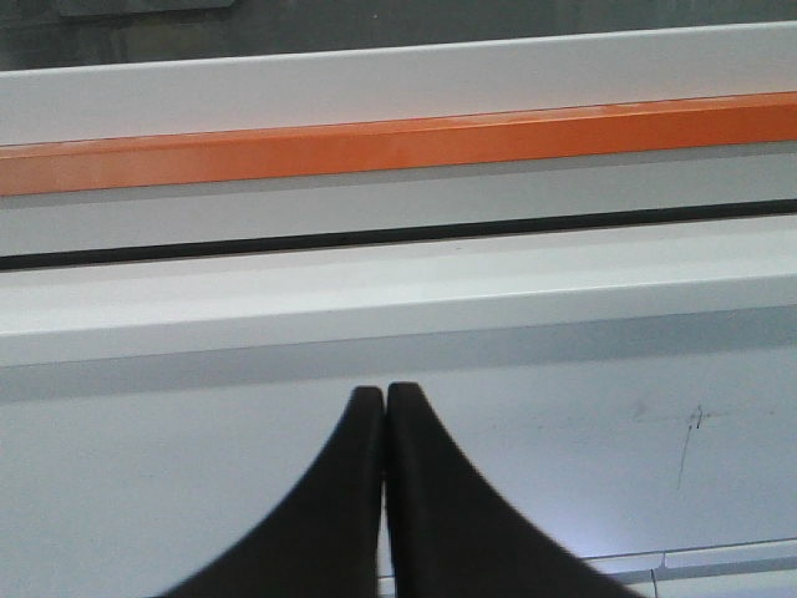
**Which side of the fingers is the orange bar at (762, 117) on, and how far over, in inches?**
Looks like 7.9 inches right.

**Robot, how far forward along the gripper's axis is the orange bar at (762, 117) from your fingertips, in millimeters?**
It's 224 millimeters.

